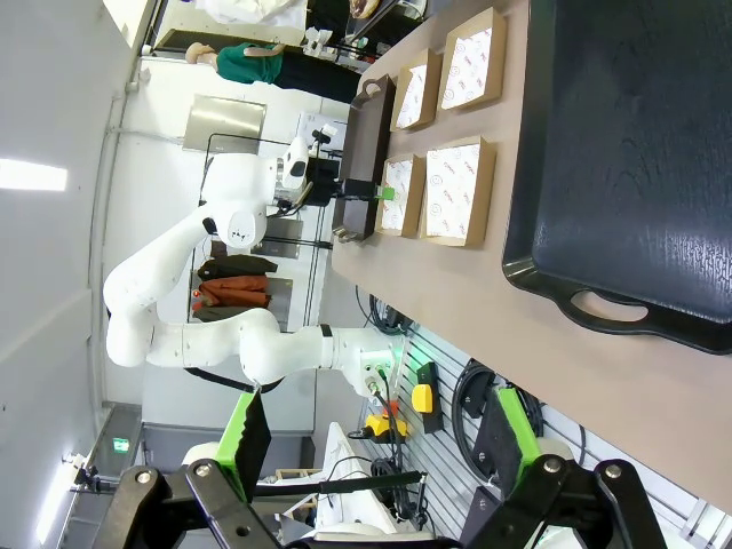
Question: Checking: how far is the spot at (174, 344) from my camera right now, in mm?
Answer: About 856 mm.

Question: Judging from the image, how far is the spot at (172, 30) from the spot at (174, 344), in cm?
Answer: About 441.7 cm.

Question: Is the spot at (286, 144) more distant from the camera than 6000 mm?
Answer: Nope.

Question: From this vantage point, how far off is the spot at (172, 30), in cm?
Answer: About 365.4 cm.

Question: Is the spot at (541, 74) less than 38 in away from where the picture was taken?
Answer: Yep.

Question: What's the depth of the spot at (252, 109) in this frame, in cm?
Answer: About 391.8 cm.

